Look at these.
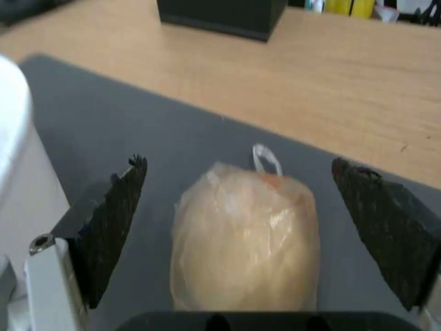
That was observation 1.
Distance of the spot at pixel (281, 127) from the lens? Around 230 mm.
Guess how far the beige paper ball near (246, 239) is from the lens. 101 mm.
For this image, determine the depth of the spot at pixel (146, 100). 270 mm.
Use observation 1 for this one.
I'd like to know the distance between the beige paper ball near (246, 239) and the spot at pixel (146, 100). Best guess: 215 mm.
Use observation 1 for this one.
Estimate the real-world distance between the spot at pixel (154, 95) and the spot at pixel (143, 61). Approximately 77 mm.
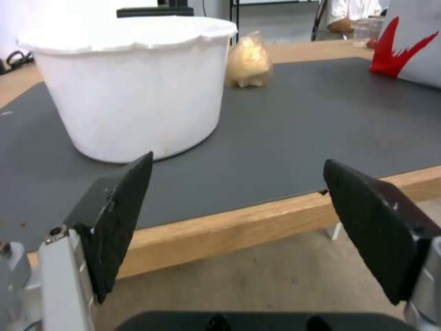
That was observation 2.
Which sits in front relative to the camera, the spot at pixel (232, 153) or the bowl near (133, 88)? It's the bowl near (133, 88).
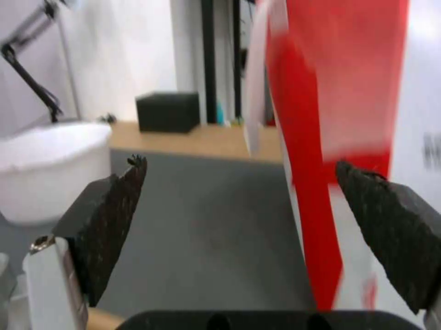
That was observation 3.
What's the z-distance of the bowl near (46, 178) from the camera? About 371 mm.
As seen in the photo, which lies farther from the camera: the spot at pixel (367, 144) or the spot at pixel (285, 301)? Probably the spot at pixel (285, 301).
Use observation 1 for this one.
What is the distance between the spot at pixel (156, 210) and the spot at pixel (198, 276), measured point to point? Looks like 92 mm.
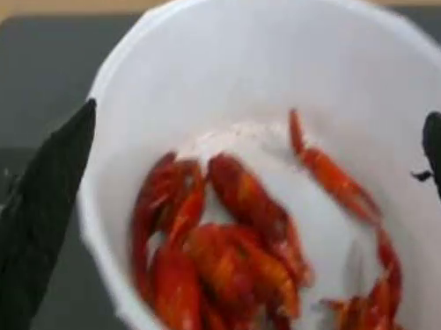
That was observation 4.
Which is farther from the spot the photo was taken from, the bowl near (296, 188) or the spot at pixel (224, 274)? The bowl near (296, 188) is deeper.
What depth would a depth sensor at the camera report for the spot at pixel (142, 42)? Its depth is about 271 mm.
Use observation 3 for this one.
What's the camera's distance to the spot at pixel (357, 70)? Around 154 mm.
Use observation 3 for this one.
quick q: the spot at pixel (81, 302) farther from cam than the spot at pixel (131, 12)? no
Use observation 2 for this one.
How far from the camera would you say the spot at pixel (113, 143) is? That's 236 mm.
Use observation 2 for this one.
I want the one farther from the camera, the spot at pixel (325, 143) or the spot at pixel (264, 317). Looks like the spot at pixel (325, 143).
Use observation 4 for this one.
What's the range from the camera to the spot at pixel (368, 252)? 292 mm or so.
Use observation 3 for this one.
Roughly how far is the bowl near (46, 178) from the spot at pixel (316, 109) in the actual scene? I'd say 419 mm.
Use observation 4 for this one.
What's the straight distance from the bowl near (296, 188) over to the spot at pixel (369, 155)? The distance is about 55 mm.
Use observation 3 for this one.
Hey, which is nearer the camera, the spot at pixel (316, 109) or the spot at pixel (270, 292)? The spot at pixel (316, 109) sits closer.
